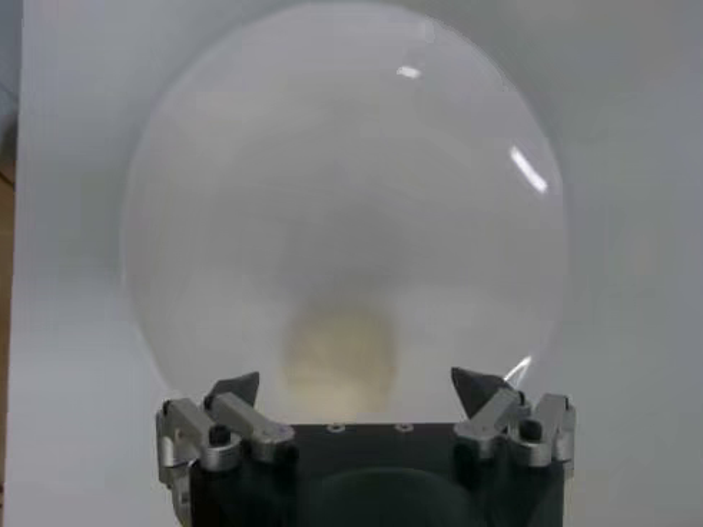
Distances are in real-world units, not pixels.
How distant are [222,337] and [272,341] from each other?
0.113 feet

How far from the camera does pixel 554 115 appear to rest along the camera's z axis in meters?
0.38

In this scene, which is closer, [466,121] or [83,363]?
[83,363]

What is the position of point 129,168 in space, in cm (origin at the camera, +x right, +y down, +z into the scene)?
(-14.2, -6.1, 29.7)

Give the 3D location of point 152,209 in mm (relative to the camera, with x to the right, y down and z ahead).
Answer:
(-123, -33, 287)

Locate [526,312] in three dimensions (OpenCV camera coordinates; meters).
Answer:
(0.135, 0.038, 0.368)

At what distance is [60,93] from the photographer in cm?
28.5

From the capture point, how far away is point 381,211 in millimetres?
340

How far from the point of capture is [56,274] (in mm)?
289

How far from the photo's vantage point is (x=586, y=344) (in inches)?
15.70

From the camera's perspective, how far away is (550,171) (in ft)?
1.16

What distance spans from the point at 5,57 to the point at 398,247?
742 mm

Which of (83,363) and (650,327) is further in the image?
(650,327)

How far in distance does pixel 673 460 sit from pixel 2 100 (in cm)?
100.6

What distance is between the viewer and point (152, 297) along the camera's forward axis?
0.960 ft

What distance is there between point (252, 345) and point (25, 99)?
20.8 centimetres

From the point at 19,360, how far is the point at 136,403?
0.08 metres

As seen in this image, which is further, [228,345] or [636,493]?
[636,493]

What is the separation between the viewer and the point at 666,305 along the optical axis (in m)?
0.42

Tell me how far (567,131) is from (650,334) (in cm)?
19.4

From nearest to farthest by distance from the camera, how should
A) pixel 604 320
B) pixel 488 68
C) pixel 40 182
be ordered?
pixel 40 182
pixel 488 68
pixel 604 320

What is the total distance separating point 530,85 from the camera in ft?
1.22

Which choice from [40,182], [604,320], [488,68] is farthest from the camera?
[604,320]
